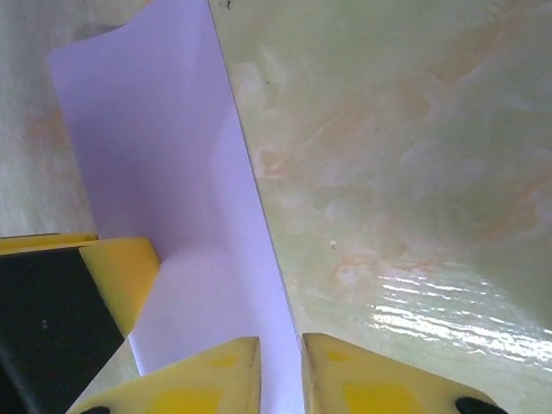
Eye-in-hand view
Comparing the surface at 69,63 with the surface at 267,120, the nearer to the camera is the surface at 267,120.
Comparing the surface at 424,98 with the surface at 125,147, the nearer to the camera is the surface at 424,98.
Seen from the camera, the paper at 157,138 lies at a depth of 174 millimeters.
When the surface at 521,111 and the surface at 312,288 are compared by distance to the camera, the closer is the surface at 521,111.
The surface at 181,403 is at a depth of 73 millimeters.
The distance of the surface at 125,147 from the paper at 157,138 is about 27 millimeters.
